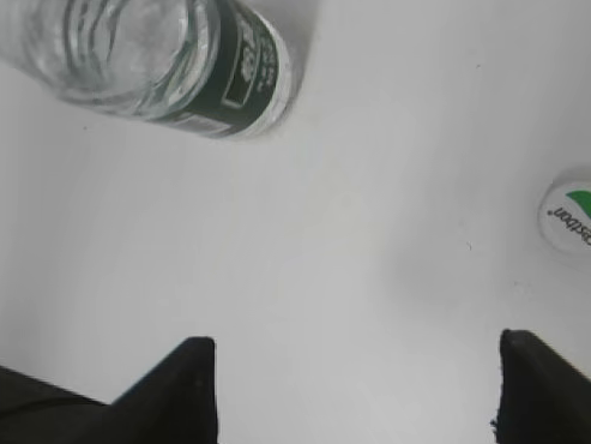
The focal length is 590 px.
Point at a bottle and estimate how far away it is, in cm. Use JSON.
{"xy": [186, 60], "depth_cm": 18.6}
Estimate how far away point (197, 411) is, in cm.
10.6
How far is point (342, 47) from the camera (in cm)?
26.4
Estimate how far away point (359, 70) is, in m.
0.26
